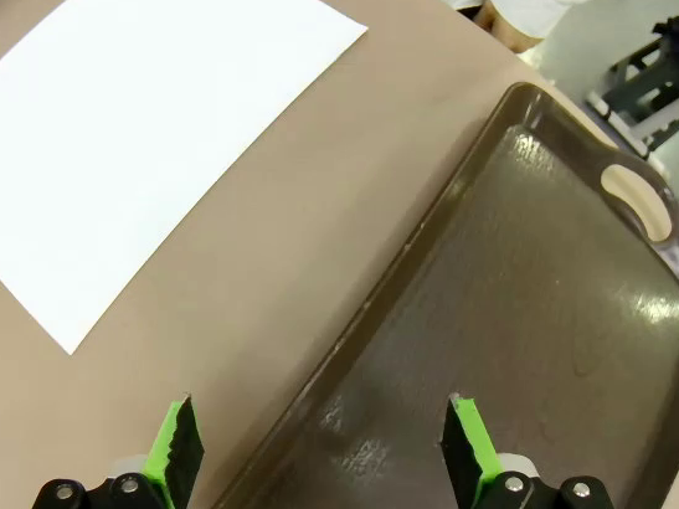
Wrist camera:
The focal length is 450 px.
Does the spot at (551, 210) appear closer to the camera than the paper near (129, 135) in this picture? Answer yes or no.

no

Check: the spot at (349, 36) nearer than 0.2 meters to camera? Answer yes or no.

no

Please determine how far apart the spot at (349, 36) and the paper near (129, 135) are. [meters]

0.17 meters

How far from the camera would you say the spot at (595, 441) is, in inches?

10 inches

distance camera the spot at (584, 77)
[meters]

1.59 meters

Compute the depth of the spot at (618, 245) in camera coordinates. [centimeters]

30 centimeters

